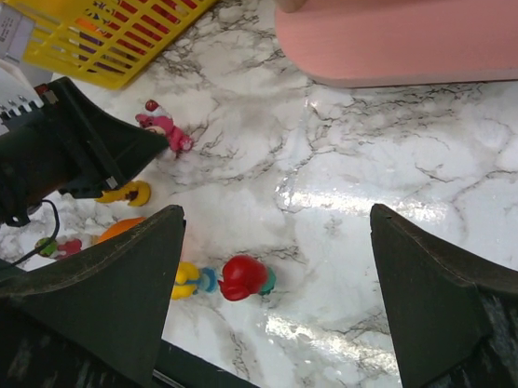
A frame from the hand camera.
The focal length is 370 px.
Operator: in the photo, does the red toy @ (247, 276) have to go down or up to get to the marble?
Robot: up
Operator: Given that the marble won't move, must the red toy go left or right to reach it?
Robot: right
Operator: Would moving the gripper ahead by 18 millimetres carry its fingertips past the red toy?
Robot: no
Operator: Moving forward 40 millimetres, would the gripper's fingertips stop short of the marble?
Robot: yes
